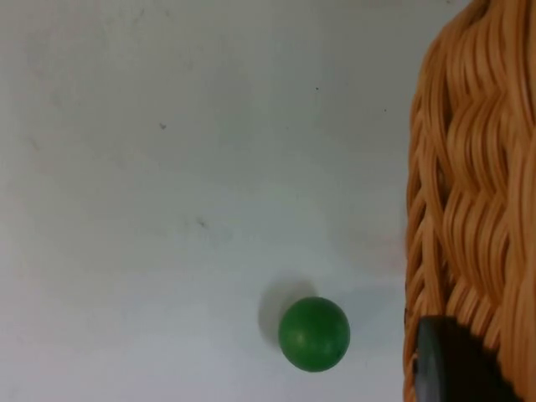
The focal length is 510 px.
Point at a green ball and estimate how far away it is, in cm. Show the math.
Pixel: (313, 327)
Endpoints: (314, 297), (314, 371)
Apparent span = 371 − 297 = 74 px
Real span ≈ 4.3 cm
Depth = focal length × real span ÷ apparent span = 510 × 4.3 ÷ 74 = 29.6 cm
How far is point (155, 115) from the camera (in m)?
0.286
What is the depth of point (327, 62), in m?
0.333
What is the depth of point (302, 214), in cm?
33.2
